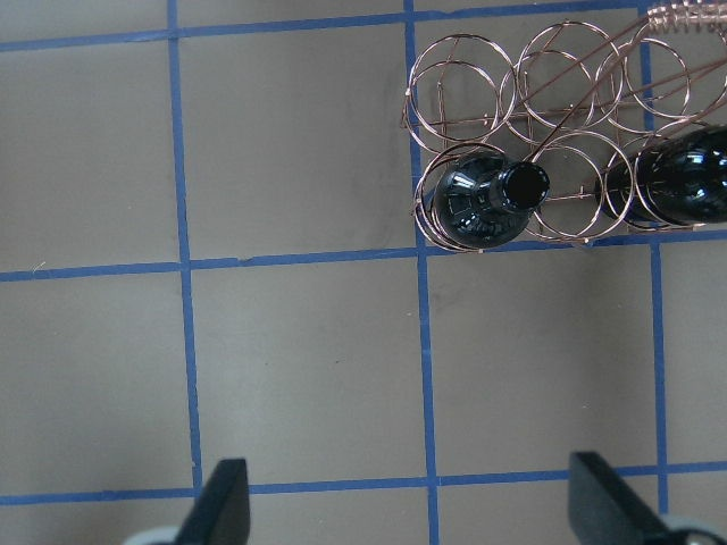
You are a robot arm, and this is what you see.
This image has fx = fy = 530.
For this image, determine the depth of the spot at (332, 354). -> 546 mm
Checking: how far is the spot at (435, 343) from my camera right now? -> 544 mm
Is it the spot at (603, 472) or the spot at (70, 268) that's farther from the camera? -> the spot at (70, 268)
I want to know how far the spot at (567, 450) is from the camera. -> 545 mm
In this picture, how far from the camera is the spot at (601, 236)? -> 502 mm
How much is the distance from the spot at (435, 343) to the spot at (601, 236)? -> 192 mm
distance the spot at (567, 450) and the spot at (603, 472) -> 461 mm
